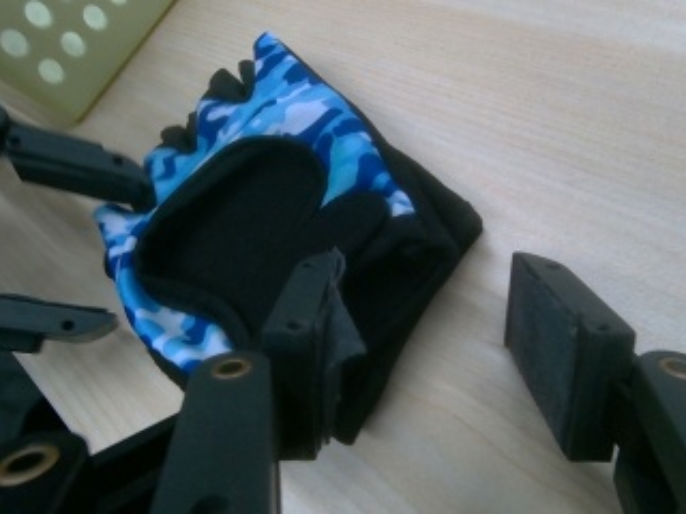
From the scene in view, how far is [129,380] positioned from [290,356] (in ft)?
0.36

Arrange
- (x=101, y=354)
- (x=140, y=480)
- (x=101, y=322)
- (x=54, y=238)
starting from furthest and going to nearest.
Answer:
(x=54, y=238), (x=101, y=354), (x=101, y=322), (x=140, y=480)

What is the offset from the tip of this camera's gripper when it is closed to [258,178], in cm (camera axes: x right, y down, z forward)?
(-4.0, -2.7, 1.1)

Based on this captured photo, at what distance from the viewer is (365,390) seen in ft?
0.35

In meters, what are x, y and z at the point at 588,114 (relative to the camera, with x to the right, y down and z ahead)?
(0.070, -0.040, 0.126)

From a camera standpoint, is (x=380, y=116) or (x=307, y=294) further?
(x=380, y=116)

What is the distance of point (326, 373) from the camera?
0.08 meters

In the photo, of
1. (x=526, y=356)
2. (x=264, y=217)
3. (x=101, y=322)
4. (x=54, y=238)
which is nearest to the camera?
(x=526, y=356)

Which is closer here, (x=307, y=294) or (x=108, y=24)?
(x=307, y=294)

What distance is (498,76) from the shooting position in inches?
5.63

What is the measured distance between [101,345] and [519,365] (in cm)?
13.9

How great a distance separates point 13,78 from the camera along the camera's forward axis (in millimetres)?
200

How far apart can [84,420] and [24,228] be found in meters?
0.10

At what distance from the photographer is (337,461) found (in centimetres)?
11.9

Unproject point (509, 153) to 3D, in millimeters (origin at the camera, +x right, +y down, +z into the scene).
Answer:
(48, -30, 132)

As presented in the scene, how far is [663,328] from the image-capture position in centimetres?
9.9

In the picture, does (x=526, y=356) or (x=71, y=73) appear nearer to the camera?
(x=526, y=356)

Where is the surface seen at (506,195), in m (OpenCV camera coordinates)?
(0.046, -0.017, 0.127)

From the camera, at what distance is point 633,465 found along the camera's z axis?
6.3 centimetres

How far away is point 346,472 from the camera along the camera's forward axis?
11.7cm

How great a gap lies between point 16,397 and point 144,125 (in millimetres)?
206

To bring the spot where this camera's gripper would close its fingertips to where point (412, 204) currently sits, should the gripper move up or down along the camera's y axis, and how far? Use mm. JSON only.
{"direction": "up", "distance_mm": 17}

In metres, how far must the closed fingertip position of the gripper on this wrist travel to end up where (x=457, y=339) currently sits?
0.02

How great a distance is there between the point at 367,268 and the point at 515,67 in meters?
0.09

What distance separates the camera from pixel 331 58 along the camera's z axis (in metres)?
0.18

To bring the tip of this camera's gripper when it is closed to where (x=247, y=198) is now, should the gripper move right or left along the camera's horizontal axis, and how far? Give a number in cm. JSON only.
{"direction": "left", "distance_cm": 4.2}

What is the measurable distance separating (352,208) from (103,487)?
0.06 metres
